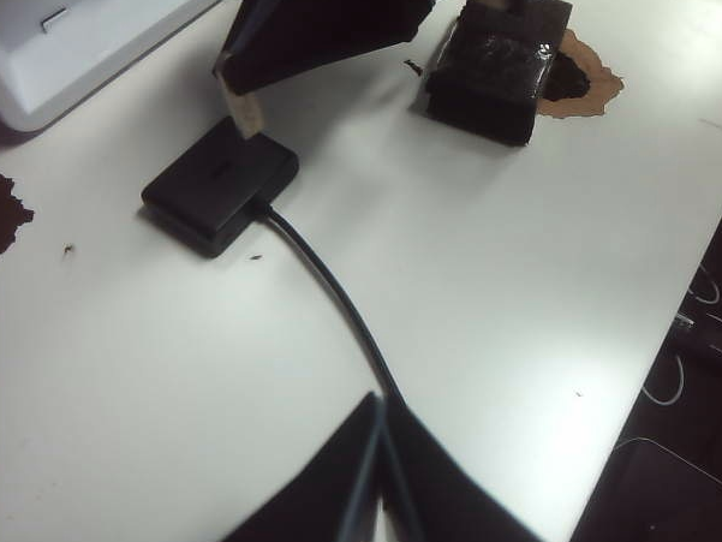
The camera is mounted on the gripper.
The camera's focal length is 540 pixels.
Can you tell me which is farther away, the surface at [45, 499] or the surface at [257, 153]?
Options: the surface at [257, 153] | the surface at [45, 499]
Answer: the surface at [257, 153]
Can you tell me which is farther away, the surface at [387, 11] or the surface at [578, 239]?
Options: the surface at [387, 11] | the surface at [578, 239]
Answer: the surface at [578, 239]
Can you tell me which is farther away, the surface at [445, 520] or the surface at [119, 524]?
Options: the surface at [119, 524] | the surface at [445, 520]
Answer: the surface at [119, 524]
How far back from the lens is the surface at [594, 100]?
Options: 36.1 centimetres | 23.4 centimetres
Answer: 36.1 centimetres
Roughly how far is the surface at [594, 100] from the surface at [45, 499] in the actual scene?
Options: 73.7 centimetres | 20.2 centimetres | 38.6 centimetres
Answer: 38.6 centimetres
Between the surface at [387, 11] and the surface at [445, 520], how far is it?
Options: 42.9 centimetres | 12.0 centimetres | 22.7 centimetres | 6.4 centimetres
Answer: 22.7 centimetres
